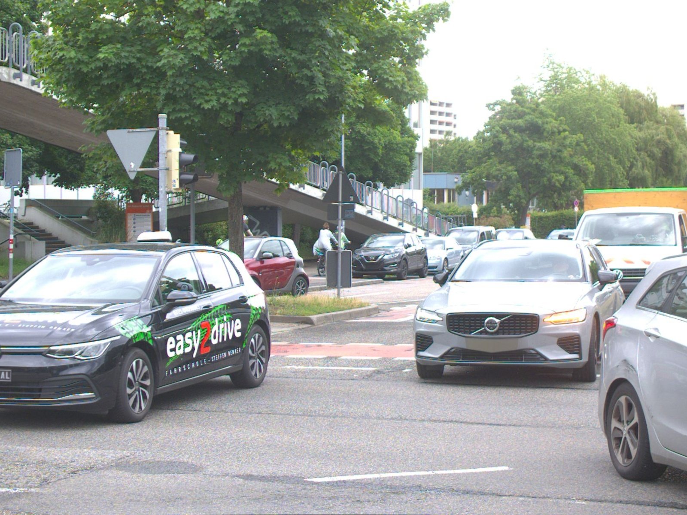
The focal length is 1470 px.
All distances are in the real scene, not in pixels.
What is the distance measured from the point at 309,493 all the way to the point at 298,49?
1793 centimetres

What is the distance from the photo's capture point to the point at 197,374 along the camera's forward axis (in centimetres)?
1270

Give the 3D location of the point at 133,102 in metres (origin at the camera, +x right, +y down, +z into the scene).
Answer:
(-3.81, -2.79, 26.57)

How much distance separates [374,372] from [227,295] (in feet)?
9.23

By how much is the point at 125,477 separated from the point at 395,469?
1.81 m

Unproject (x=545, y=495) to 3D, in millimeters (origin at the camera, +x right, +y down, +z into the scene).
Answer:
(1208, 1417, 8853)

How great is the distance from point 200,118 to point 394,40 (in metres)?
4.46

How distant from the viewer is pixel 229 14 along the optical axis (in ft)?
76.5

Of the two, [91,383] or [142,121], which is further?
[142,121]

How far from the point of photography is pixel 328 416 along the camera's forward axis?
1249 centimetres

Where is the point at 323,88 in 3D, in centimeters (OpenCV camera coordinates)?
(-33, -278, 2424)

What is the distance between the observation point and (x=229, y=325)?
13468mm

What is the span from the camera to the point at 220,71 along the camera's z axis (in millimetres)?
23947

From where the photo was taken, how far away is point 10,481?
908cm

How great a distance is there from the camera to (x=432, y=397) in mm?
13801

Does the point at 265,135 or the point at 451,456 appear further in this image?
the point at 265,135

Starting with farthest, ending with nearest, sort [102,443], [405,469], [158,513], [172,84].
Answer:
1. [172,84]
2. [102,443]
3. [405,469]
4. [158,513]

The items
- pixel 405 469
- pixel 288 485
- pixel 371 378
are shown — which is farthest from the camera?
pixel 371 378

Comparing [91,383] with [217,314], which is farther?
[217,314]

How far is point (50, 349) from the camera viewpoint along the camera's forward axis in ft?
38.4

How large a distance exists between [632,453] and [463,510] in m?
1.47

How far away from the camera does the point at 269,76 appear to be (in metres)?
24.5

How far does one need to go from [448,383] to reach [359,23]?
1238 centimetres
